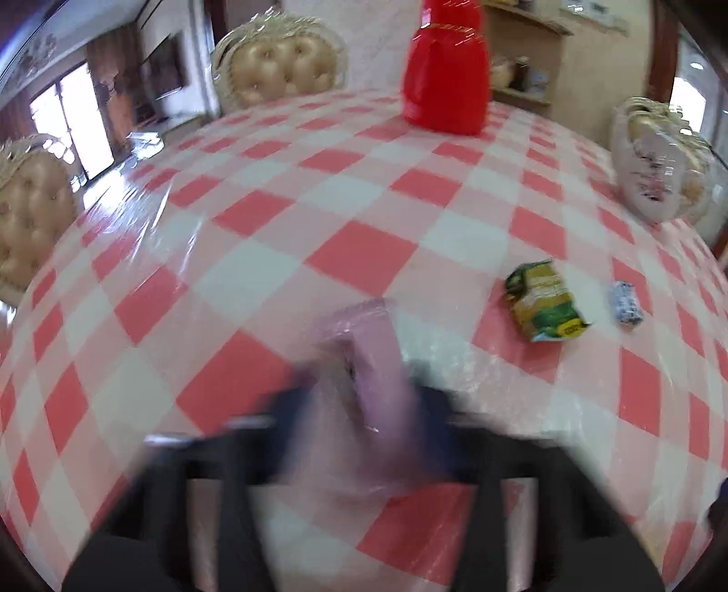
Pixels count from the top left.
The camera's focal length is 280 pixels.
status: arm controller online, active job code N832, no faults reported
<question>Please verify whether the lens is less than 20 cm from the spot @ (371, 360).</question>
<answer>Yes.</answer>
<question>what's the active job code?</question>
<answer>it's N832</answer>
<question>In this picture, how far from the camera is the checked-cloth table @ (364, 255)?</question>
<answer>18.1 cm.</answer>
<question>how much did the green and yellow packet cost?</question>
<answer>i can't tell what it cost from a photo.</answer>
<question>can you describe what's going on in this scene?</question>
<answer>a gripper is over a table with a red and white checked cover, with a blurry pinkish object between its dark fingers. a green and yellow packet and a smaller wrapped item lie to the right, with a shiny red object and a white floral pot further back. ornate tufted chairs stand around the table, and there's a bright window off to the left.</answer>
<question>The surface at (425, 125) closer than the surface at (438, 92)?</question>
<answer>No.</answer>
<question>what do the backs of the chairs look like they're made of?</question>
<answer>they look like padded, buttoned leather or something similar, set in ornate carved frames.</answer>
